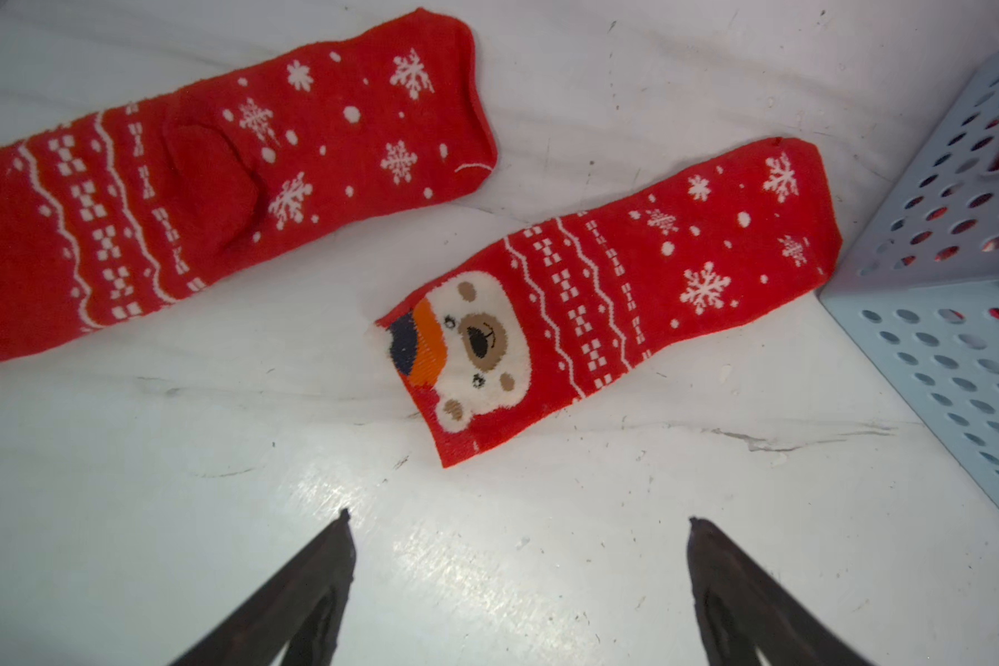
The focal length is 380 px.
Which way, left or right, would I slide the gripper in a photo edit to move it toward the sock near (180, 186)?
left
If you guide a person sharing the camera's view toward the sock near (180, 186) by clock directions, with 12 straight ahead, is it closer to 9 o'clock or 3 o'clock?
9 o'clock
